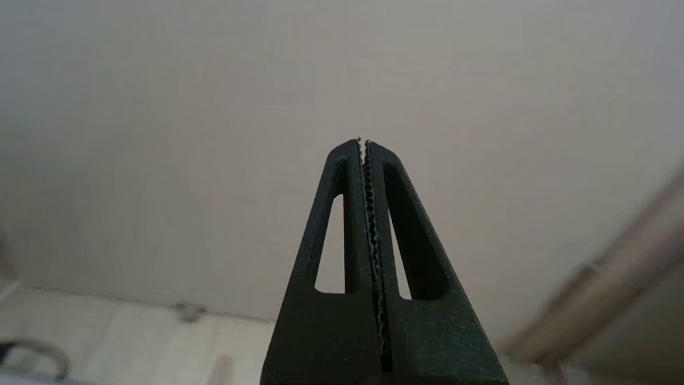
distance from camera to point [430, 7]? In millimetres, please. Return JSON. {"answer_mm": 434}
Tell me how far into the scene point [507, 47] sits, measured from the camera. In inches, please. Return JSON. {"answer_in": 18.1}
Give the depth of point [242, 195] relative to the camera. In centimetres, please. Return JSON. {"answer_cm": 63.8}
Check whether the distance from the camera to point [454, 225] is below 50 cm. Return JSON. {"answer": false}
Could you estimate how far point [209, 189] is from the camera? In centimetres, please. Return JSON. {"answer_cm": 63.3}
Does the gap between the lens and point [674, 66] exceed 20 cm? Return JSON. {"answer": true}
